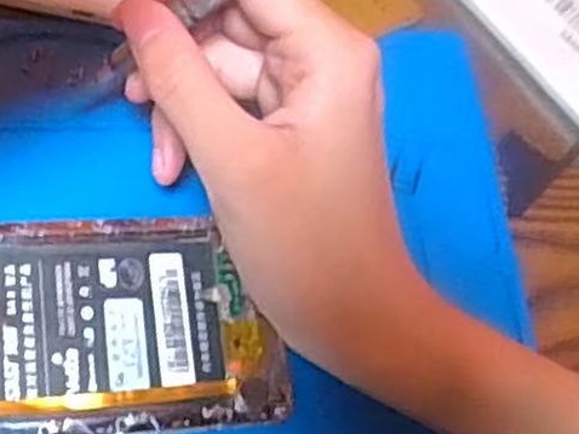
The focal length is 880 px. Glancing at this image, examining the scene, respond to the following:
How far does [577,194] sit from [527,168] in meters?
0.02

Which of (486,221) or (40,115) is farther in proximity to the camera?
(486,221)

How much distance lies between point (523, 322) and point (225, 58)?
14.1 cm

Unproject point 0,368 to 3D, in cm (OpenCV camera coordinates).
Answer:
(-8.6, 4.5, 25.2)

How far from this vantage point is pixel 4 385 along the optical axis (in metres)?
0.25

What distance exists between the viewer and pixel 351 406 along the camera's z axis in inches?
11.27

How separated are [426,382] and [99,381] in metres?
0.10

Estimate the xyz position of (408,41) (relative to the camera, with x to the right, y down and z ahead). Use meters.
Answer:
(0.045, -0.067, 0.348)

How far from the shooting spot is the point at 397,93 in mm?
338

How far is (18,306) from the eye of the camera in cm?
26.1

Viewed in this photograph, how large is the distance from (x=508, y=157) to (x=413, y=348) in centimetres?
12.3

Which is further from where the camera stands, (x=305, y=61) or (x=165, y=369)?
(x=165, y=369)

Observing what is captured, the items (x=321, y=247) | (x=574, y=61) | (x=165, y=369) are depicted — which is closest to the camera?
(x=321, y=247)

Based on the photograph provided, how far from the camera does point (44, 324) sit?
0.26m

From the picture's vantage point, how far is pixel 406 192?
323 millimetres

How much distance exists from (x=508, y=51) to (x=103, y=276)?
19.1 centimetres

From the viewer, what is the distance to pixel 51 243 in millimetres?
272

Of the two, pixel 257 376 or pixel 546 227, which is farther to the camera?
pixel 546 227

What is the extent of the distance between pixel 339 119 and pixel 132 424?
10.9 cm

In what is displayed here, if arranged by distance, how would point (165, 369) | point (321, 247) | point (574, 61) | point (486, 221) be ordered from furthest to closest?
point (574, 61), point (486, 221), point (165, 369), point (321, 247)

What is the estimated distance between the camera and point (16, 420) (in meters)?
0.25

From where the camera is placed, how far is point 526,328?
0.32 m

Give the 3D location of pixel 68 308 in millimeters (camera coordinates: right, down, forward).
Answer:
(-69, 29, 266)
